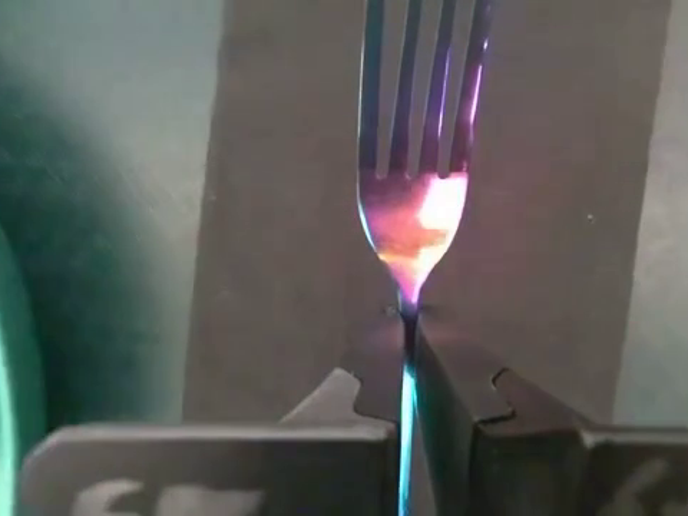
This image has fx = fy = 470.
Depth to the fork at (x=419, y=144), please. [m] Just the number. 0.100
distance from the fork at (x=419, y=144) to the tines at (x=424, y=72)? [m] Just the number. 0.015
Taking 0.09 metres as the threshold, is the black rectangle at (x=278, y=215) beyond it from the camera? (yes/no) yes
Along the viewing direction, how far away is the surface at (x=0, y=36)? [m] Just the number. 0.145
